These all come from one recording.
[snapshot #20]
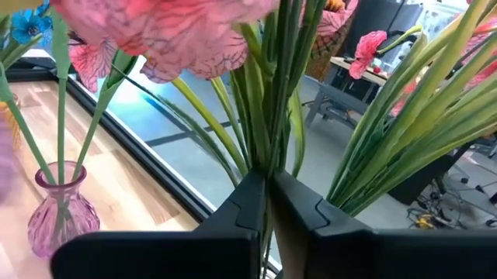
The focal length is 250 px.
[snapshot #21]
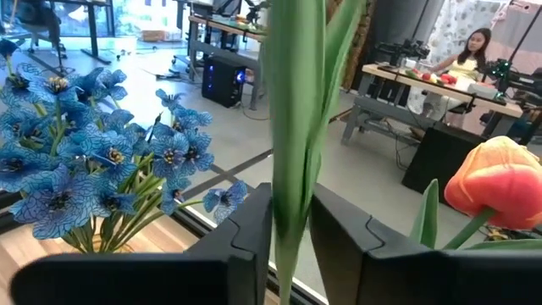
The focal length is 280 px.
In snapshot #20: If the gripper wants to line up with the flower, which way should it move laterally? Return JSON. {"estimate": "left"}
